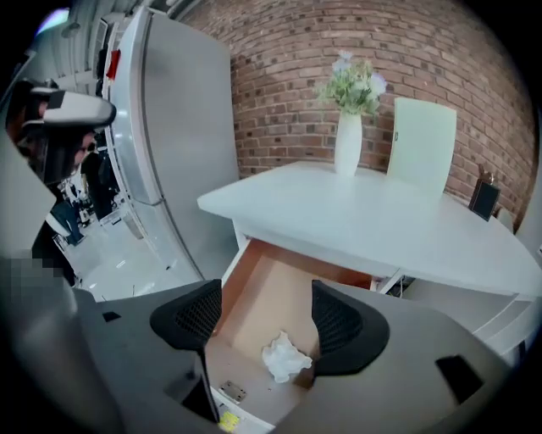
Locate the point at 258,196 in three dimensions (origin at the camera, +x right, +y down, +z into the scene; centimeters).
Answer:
(-1.9, -3.3, 21.3)

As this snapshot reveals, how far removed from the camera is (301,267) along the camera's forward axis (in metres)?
0.309

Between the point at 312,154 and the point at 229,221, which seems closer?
the point at 312,154

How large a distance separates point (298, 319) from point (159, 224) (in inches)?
22.04

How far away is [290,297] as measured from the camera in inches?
11.09

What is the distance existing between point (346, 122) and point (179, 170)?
60.1cm

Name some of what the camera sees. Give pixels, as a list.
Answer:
- crumpled white wad (286, 357)

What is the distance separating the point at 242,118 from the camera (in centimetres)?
66.3

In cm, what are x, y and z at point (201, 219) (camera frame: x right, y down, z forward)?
(-33.8, 1.9, 59.2)

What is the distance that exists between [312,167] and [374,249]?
416 mm

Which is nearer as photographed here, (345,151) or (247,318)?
(247,318)

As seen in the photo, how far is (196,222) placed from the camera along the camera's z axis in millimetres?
562

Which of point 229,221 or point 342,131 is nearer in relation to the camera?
point 342,131

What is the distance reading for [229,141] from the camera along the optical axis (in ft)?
2.143

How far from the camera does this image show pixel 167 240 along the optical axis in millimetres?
461

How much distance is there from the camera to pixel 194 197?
1.750 feet

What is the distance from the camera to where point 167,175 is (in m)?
0.395

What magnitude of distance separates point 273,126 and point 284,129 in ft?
0.202
